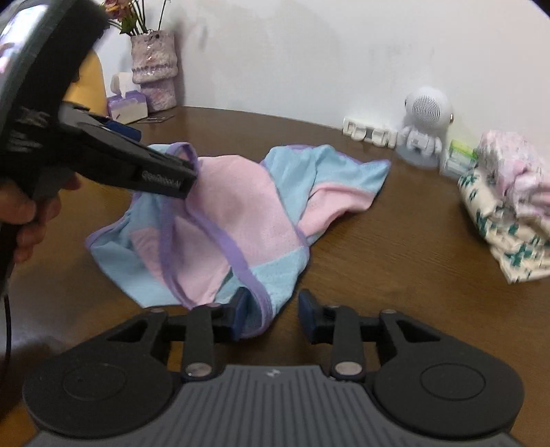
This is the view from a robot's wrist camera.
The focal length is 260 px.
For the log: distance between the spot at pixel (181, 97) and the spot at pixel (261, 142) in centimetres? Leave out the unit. 45.0
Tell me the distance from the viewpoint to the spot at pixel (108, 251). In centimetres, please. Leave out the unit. 19.9
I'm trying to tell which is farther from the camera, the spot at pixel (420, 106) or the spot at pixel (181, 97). spot at pixel (181, 97)
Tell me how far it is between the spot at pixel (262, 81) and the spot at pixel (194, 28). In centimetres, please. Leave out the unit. 27.8
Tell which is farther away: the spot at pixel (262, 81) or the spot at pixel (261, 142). spot at pixel (262, 81)
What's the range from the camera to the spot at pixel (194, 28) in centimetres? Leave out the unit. 50.3
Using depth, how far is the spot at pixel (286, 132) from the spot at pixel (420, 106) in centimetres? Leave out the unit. 24.8
